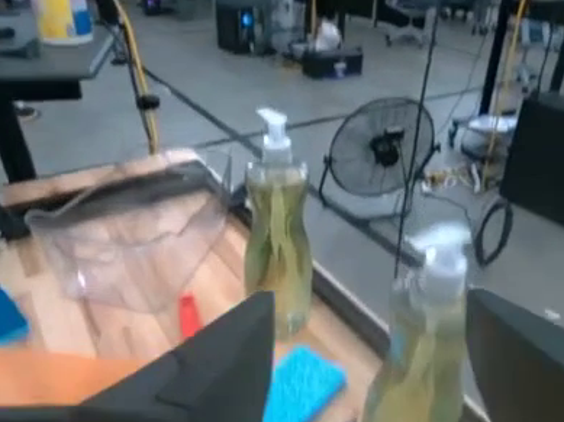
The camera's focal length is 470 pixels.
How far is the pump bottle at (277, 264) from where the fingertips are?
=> about 38.1 cm
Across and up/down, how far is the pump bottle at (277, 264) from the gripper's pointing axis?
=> 6.4 cm to the left, then 14.9 cm down
